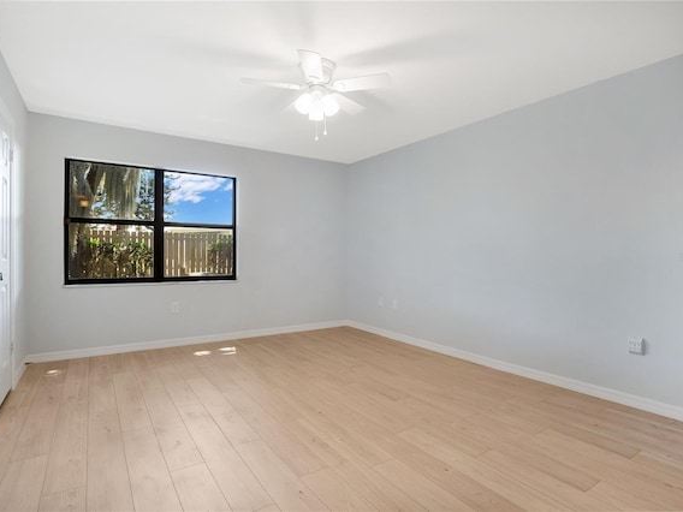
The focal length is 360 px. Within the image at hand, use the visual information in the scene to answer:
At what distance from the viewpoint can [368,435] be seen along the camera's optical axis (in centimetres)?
223

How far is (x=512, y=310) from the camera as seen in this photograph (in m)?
3.47

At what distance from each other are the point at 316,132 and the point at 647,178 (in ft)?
9.87

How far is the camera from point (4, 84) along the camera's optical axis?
259 centimetres

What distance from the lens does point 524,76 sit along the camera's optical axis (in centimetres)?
279

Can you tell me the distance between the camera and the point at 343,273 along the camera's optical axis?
5598 mm

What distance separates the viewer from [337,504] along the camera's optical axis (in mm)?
1615

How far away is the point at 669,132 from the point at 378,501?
10.1 feet

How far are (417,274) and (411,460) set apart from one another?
2721 millimetres

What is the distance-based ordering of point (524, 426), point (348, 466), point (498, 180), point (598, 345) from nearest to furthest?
point (348, 466), point (524, 426), point (598, 345), point (498, 180)

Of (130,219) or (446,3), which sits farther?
(130,219)

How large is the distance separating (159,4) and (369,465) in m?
2.77

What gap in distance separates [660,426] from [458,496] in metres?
1.72

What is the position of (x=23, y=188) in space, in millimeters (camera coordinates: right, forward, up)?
(-3004, 3373, 642)

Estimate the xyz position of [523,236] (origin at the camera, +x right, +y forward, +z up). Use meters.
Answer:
(1.71, 3.40, 0.19)

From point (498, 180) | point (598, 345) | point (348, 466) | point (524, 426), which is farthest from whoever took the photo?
point (498, 180)

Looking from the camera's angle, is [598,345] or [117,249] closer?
[598,345]

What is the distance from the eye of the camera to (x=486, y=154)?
372 cm

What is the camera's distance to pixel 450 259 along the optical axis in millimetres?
4072

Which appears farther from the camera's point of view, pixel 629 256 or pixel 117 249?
pixel 117 249

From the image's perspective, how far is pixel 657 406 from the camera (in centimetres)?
258

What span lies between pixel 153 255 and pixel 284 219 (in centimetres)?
171

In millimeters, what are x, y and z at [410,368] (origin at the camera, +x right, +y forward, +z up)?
(681, 3566, -1109)
